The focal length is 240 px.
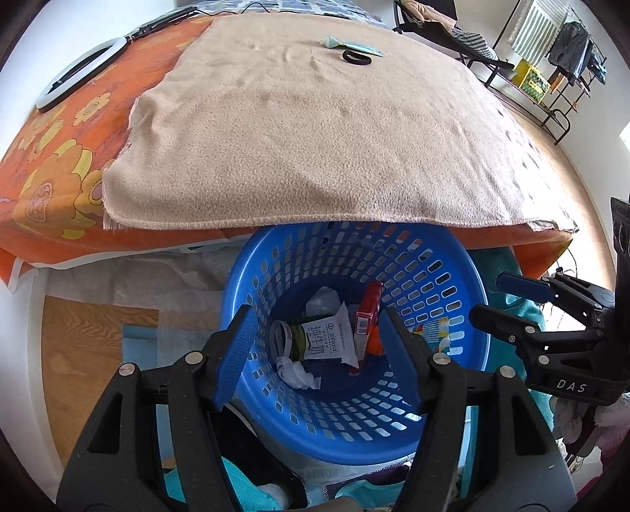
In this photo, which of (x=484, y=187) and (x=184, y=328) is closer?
(x=484, y=187)

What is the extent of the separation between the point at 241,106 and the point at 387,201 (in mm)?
142

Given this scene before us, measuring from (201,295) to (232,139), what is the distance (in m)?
0.33

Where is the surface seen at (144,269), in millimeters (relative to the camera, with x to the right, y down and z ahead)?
(-344, 42, 399)

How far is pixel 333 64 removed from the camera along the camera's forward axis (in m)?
0.23

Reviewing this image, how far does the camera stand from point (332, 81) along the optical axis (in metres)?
0.21

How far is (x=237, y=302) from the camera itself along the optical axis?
0.573 ft

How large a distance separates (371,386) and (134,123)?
0.44 meters

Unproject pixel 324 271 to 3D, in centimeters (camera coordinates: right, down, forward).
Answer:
(1.3, 3.6, 38.2)

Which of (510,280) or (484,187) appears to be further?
(484,187)

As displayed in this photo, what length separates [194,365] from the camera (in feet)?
0.22

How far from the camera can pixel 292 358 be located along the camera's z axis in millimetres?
350

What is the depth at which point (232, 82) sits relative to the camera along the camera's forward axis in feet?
0.61

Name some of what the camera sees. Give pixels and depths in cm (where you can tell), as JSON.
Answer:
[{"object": "black ring", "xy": [356, 57]}, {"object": "crumpled white tissue", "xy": [295, 372], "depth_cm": 33.8}, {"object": "orange flowered bedspread", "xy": [51, 158]}, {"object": "beige blanket", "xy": [315, 138], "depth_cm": 17.0}, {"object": "red box", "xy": [368, 315], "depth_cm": 29.2}, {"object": "clothes rack", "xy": [555, 113]}]

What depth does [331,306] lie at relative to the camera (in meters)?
0.41

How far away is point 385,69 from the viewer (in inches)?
10.24

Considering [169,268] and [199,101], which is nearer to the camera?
[199,101]

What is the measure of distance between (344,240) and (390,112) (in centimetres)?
16.2
